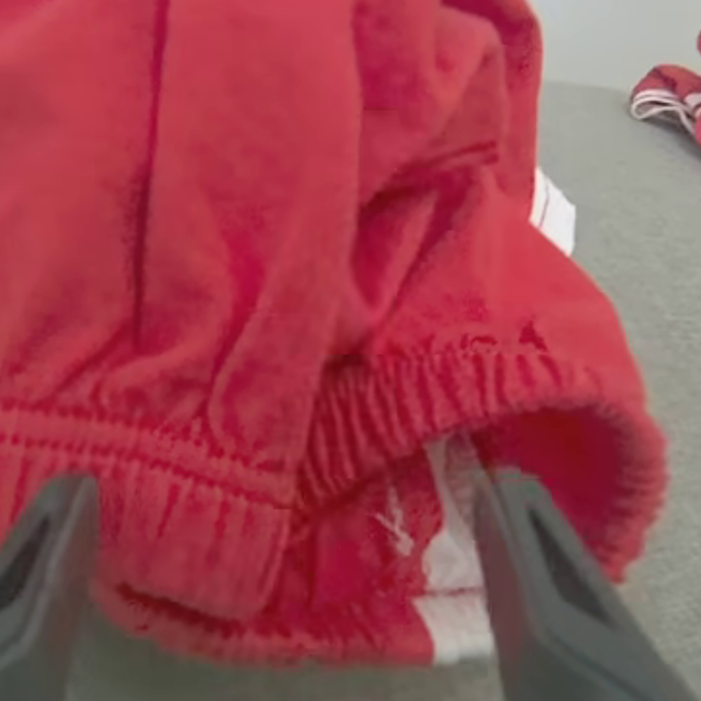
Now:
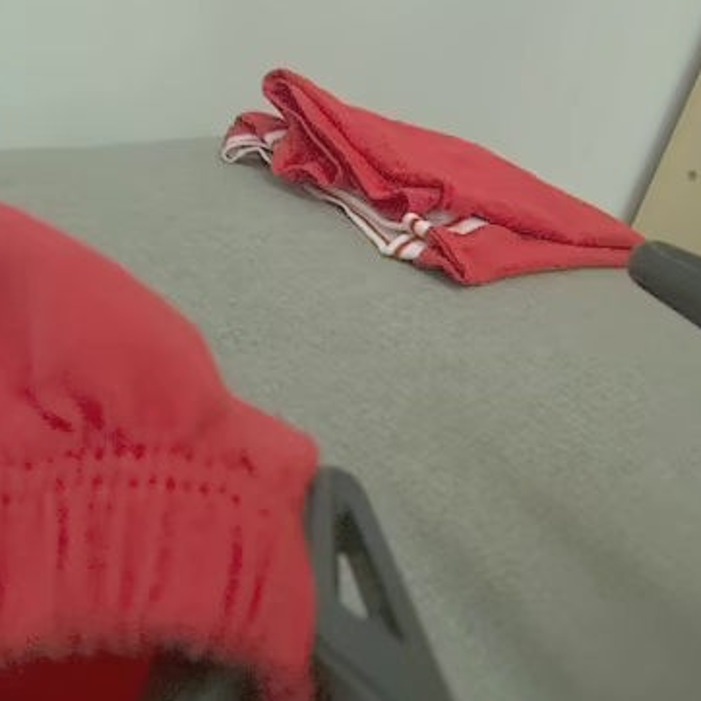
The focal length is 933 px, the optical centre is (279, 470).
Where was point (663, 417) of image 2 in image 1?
out of view
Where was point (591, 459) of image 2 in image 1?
out of view
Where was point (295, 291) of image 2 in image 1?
out of view
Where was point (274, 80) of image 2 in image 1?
out of view
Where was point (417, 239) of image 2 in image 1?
out of view
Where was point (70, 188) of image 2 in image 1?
hidden
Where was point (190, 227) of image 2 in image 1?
[612, 184]
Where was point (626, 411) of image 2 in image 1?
out of view
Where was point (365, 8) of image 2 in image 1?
out of view
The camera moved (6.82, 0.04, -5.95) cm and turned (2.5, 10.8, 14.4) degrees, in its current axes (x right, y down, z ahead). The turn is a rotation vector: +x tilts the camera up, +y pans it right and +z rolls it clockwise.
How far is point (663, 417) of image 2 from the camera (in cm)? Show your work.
Match in image 1: out of view, so can't triangulate
Depth ≈ 40.2 cm
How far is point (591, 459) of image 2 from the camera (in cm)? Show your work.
Match in image 1: out of view, so can't triangulate
Depth ≈ 35.4 cm
